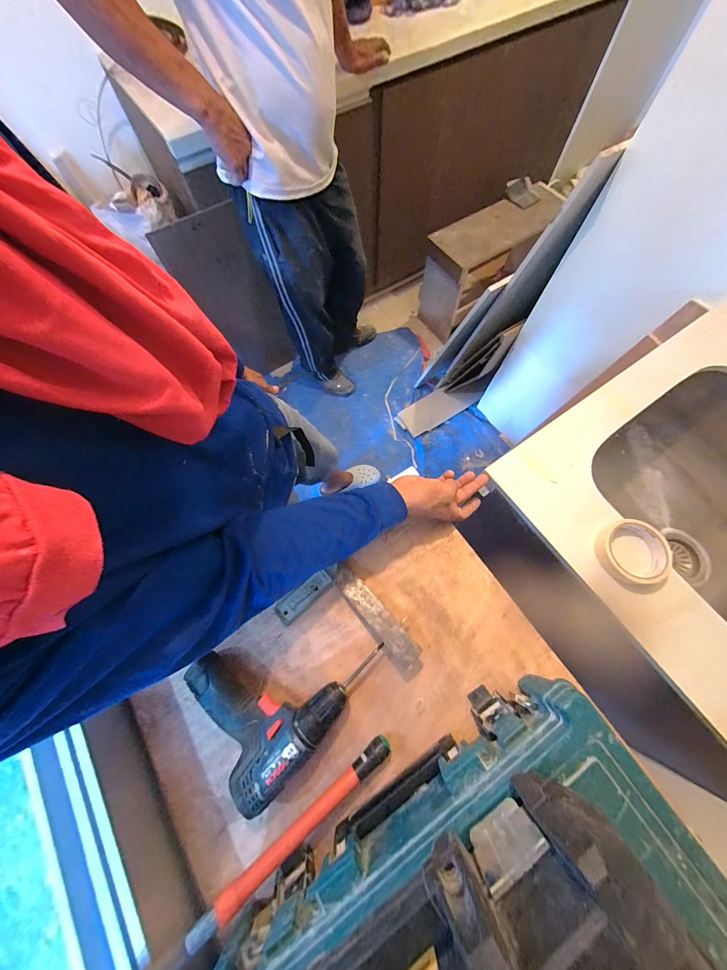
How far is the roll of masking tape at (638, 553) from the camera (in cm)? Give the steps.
Endpoints: (596, 553), (672, 553)
True size: about 11.2 cm
Apparent size = 672 - 596 = 76 px
Focal length: about 320 px
Distance = focal length * true size / apparent size = 320 * 11.2 / 76 = 47.2 cm
